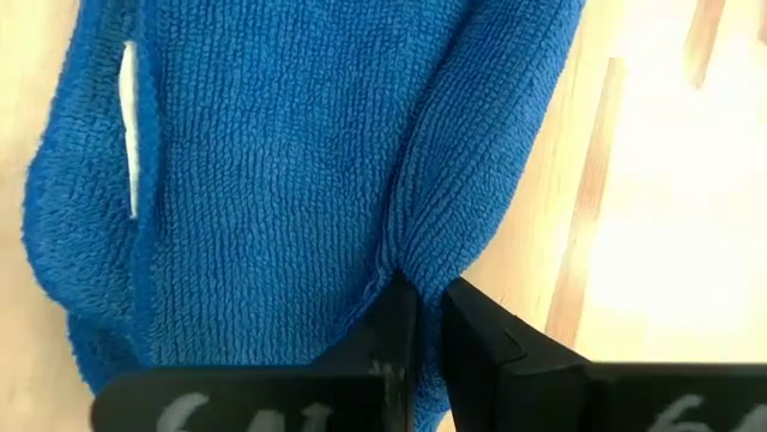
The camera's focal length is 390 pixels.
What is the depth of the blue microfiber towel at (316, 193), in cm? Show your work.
True size: about 10.5 cm
Endpoints: (34, 158), (500, 216)
Size in pixels = sqrt((500 - 34)^2 + (216 - 158)^2) = 470 px
Distance = focal length * true size / size in pixels = 390 * 10.5 / 470 = 8.7 cm
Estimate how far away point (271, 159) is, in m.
0.095
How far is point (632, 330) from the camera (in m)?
0.135
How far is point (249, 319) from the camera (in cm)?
9.7
